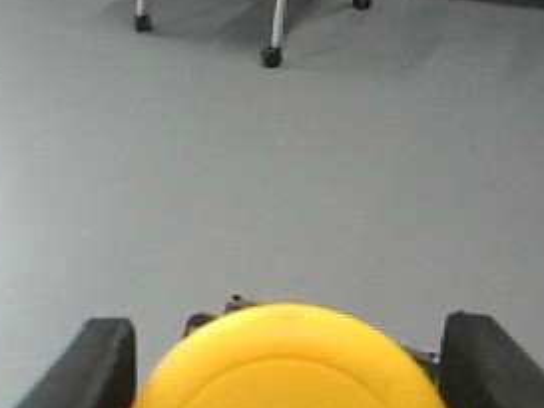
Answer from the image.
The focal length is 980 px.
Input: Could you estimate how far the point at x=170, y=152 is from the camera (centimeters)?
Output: approx. 226.6 cm
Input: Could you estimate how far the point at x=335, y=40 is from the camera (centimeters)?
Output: approx. 282.2 cm
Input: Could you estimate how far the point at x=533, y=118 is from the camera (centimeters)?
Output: approx. 243.0 cm
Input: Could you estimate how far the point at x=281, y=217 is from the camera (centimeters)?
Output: approx. 204.6 cm
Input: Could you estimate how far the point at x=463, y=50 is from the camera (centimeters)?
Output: approx. 276.7 cm
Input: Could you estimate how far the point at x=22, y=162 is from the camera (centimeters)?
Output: approx. 222.4 cm
